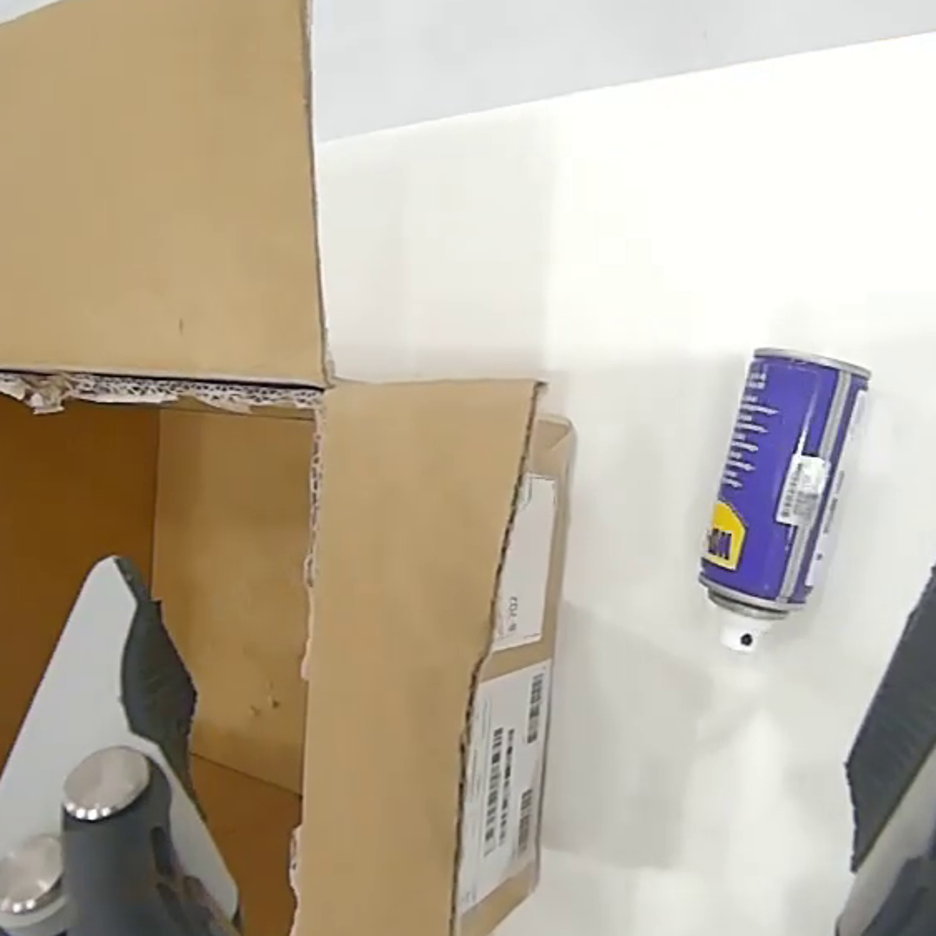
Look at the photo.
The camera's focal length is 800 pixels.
The span of the spray can at (778, 486) from edge to edge is 4.2 centimetres.
The spray can at (778, 486) lies at roughly 29.1 centimetres from the camera.
